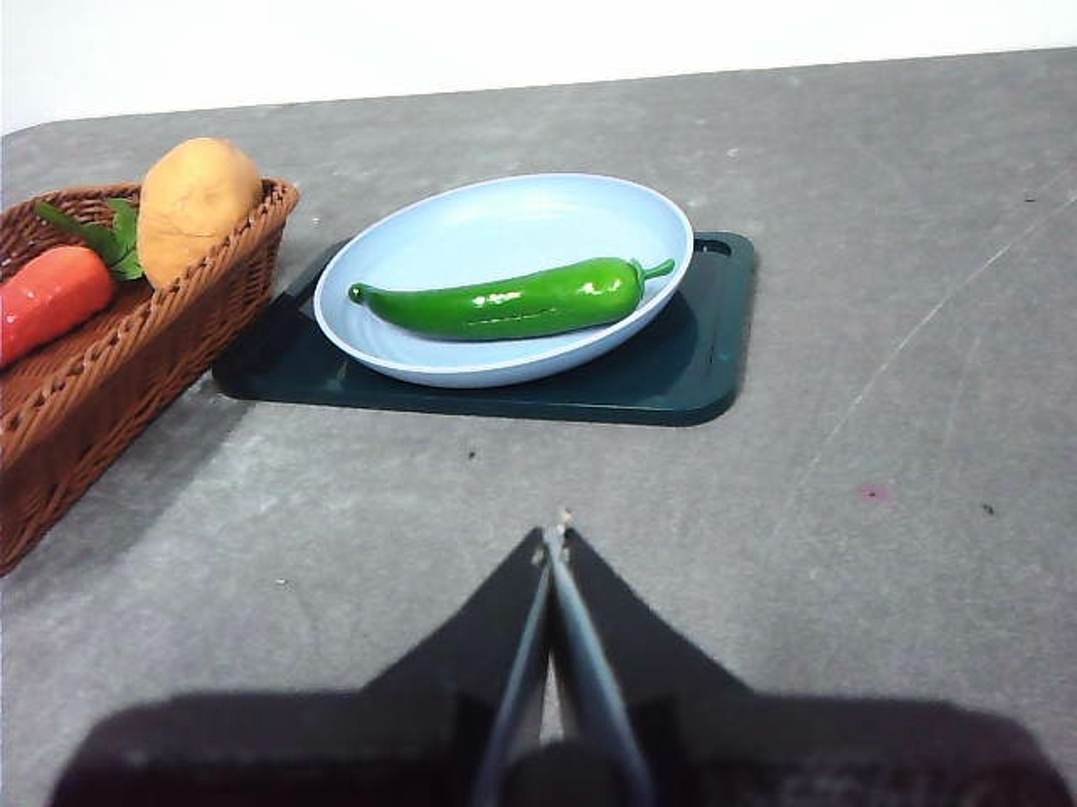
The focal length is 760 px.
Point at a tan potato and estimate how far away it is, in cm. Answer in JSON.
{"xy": [194, 202], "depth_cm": 38.9}
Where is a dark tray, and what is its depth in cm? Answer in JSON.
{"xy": [699, 360], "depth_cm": 34.4}
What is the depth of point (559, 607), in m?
0.111
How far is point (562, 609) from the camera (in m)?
0.108
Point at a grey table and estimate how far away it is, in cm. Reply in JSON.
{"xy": [875, 557], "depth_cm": 25.4}
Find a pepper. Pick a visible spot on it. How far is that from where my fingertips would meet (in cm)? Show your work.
Where the fingertips would meet: pixel (551, 547), depth ~ 13.4 cm
Pepper: pixel (507, 301), depth ~ 36.1 cm
Ahead = object depth - fingertip depth = 36.1 - 13.4 = 22.7 cm
Right of the fingertips ~ -2.1 cm
Down from the fingertips ~ -7.3 cm
Straight-line distance = sqrt(ahead**2 + right**2 + down**2) = sqrt(22.7**2 + (-2.1)**2 + (-7.3)**2) = 23.9 cm
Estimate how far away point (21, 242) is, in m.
0.454
